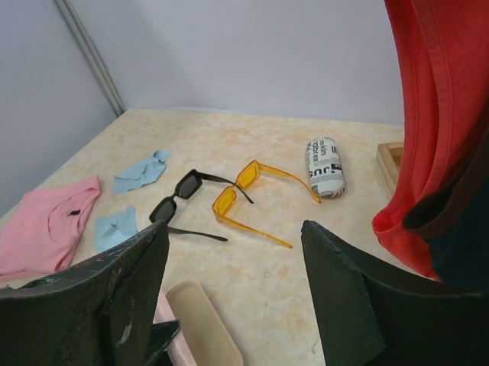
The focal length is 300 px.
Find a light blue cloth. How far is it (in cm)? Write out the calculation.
Pixel: (145, 171)
Opposite edges: (113, 191), (167, 159)
Span in pixels = sqrt((167 - 113)^2 + (191 - 159)^2) = 63 px
Actual span ≈ 14.6 cm
Depth = focal length * actual span / span in pixels = 300 * 14.6 / 63 = 69.5 cm
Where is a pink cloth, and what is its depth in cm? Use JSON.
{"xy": [40, 238], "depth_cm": 59.3}
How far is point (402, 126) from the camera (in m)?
0.657
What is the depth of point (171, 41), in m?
0.765
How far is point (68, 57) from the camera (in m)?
0.834
